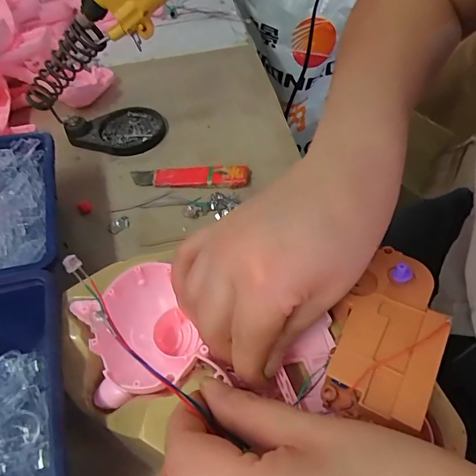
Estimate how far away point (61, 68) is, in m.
0.337
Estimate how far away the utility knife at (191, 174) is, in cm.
35.3
